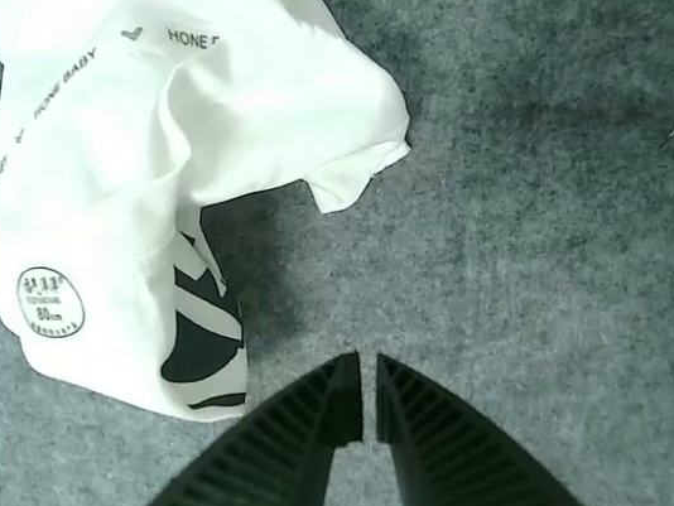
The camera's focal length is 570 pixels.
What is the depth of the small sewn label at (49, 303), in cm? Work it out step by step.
Physical span ~ 2.2 cm
Opposite edges: (32, 267), (66, 336)
Span in the image = sqrt((66 - 32)**2 + (336 - 267)**2) = 77 px
Distance = focal length * physical span / span in the image = 570 * 2.2 / 77 = 16.3 cm
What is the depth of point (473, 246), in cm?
21.9
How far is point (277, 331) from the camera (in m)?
0.235
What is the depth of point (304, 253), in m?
0.227
